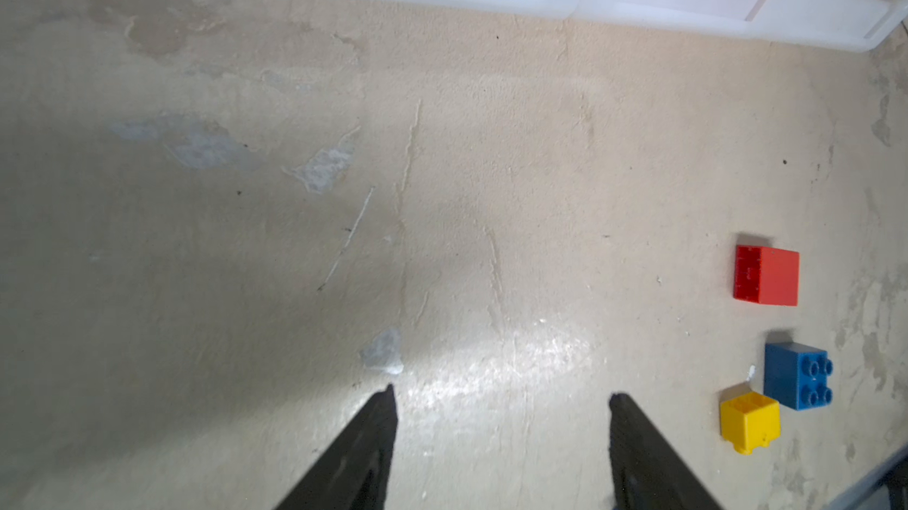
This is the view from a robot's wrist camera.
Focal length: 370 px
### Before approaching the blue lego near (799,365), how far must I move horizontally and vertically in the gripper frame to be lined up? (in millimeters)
180 mm right, 91 mm down.

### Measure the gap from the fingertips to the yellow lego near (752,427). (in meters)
0.190 m.

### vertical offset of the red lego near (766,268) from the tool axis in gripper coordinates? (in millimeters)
39 mm down.

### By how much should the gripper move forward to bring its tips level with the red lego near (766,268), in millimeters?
115 mm.

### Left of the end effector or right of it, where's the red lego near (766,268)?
Right.

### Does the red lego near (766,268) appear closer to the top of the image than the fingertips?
Yes.

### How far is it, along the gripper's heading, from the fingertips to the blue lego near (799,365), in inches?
3.7 in.

